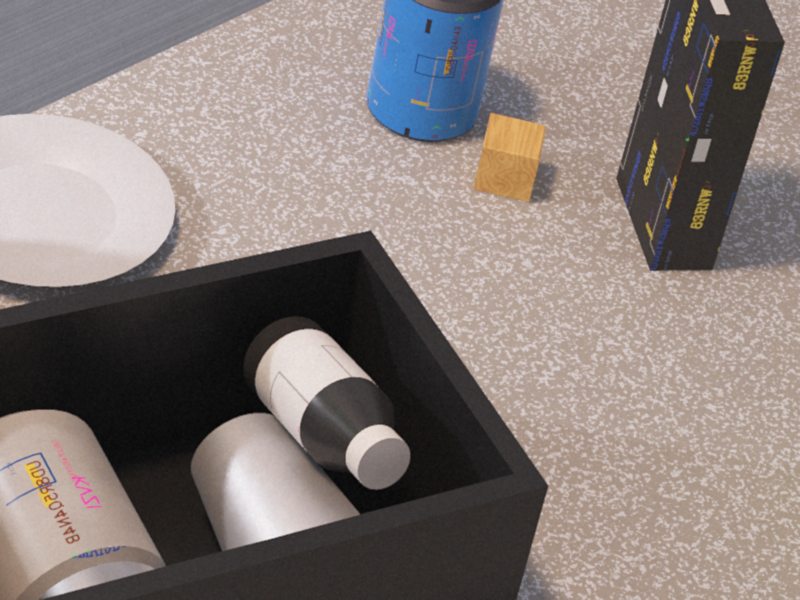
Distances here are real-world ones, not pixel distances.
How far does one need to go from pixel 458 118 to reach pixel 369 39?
0.382 ft

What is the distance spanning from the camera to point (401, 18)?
1.615 metres

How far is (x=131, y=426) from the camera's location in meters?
1.408

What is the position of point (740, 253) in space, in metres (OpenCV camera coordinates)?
(0.215, -0.029, 1.637)

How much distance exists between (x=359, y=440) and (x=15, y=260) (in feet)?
1.002

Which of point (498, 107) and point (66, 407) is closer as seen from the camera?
point (66, 407)

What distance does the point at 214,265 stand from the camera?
53.93 inches

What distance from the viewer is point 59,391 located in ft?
4.470

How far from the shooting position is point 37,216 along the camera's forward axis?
5.092ft

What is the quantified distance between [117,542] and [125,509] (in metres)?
0.032

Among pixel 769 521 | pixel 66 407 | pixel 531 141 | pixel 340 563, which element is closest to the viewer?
pixel 340 563

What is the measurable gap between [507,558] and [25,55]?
72.0 centimetres

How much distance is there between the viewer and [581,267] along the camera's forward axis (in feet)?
5.258

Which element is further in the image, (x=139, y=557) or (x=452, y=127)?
(x=452, y=127)

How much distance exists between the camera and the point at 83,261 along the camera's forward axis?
152.1cm

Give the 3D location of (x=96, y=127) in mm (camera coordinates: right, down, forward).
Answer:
(-188, -107, 1605)

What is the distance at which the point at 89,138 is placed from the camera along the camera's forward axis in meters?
1.600

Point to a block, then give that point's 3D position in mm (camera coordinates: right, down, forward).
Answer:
(510, 157), at (69, -89, 1620)
